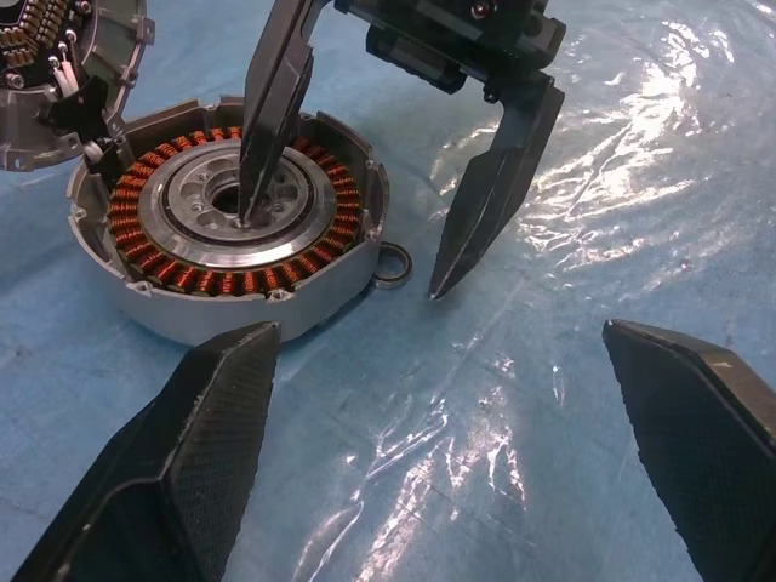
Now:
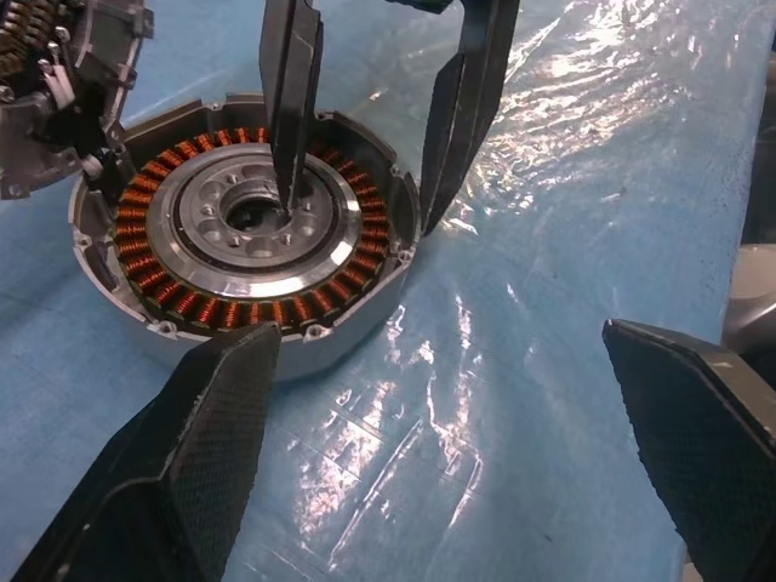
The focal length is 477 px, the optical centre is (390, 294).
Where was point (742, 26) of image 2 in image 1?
out of view
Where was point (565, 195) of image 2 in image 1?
hidden
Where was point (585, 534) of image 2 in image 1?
out of view
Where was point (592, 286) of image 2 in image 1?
hidden
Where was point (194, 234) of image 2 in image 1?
moved
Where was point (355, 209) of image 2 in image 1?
moved
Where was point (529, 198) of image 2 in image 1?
hidden
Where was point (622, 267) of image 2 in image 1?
hidden
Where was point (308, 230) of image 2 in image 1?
moved
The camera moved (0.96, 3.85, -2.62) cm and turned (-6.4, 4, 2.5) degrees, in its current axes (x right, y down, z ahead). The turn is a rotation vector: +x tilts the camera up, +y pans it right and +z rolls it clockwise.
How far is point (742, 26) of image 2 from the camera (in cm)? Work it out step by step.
Match in image 1: out of view, so can't triangulate
Depth: about 34.5 cm
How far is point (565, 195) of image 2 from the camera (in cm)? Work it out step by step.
Match in image 1: hidden, so can't triangulate
Depth: about 21.1 cm
